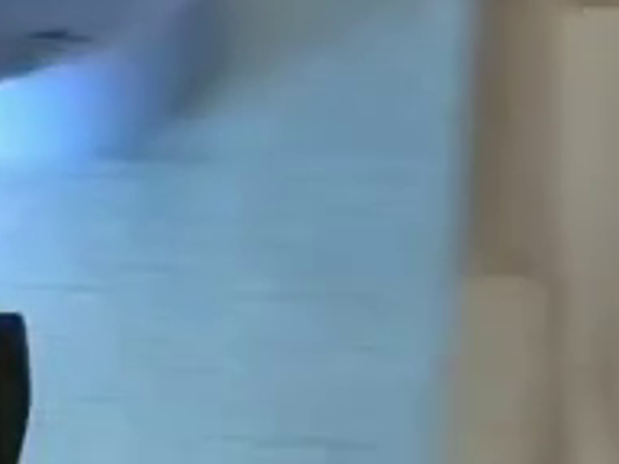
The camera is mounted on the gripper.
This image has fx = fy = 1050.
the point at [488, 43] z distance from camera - 437 mm.
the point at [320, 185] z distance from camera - 394 mm.
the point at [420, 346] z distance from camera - 339 mm.
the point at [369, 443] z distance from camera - 319 mm.
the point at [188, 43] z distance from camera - 440 mm.
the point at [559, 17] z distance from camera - 442 mm.
